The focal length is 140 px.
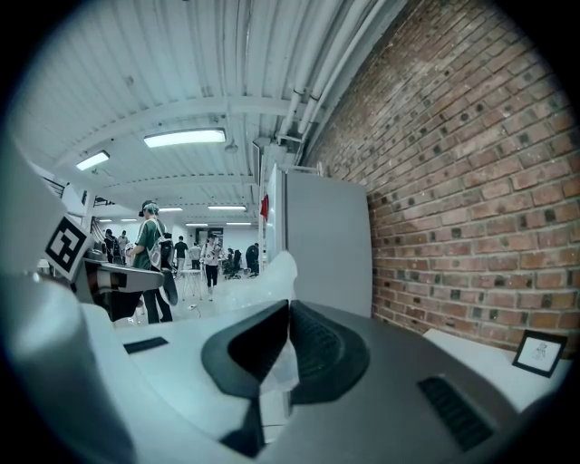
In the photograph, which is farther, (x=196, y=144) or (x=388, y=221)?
(x=196, y=144)

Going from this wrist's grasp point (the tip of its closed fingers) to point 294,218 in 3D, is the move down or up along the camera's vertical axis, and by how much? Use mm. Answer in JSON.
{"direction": "up", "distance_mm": 118}

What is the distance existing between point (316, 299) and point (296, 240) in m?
0.288

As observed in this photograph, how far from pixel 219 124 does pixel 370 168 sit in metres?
2.192

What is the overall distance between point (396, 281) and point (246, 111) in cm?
217.9

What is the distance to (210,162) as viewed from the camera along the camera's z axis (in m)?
2.525

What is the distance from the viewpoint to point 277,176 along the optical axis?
23.69 inches

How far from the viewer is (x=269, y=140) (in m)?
1.905

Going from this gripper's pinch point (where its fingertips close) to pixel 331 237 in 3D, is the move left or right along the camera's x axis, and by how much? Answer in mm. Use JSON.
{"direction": "right", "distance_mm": 196}

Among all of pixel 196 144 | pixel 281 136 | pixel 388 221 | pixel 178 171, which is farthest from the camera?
pixel 178 171

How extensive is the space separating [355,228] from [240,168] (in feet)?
9.985

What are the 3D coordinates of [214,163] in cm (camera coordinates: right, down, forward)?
(-170.5, -153.6, 257.1)

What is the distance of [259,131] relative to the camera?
187.3 centimetres

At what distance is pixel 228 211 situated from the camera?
3931 millimetres

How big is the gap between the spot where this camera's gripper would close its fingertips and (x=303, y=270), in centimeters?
49.3

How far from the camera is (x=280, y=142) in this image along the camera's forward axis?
1.739 metres

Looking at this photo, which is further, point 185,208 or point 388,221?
point 185,208

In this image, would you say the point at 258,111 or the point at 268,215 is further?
the point at 258,111

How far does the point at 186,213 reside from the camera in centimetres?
371.1

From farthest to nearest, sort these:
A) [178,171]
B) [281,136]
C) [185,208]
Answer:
[185,208], [178,171], [281,136]

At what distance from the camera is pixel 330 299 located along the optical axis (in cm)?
60.8

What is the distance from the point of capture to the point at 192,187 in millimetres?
3197

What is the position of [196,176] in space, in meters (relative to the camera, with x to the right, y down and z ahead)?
(-2.424, -1.450, 2.895)

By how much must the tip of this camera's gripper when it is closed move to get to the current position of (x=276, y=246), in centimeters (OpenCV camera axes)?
(-5.7, -0.1, 45.8)

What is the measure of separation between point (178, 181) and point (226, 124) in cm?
224.7

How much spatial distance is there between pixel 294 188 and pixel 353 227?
373 mm

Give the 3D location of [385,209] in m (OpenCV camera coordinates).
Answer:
(0.538, -0.137, 0.692)
